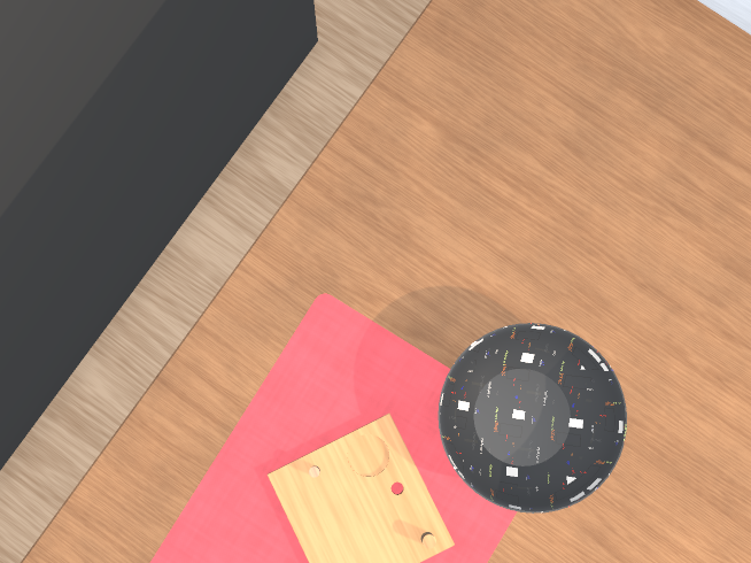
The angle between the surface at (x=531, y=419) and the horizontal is 0 degrees.
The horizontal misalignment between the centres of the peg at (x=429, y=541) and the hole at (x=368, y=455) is 3.5 inches.
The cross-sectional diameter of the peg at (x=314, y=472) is 0.4 inches.
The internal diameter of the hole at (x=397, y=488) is 0.4 inches.
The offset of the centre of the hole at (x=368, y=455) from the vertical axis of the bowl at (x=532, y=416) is 5.6 inches.
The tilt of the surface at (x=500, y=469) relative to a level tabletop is 41 degrees.
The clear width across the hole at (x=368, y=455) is 1.5 inches.
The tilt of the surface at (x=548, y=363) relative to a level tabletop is 43 degrees.
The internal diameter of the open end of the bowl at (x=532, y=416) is 6.1 inches.
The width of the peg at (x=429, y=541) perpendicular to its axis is 0.5 inches.
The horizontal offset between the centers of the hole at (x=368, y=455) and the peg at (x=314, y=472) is 1.9 inches.
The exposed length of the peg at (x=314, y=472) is 0.7 inches.
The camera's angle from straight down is 8 degrees.
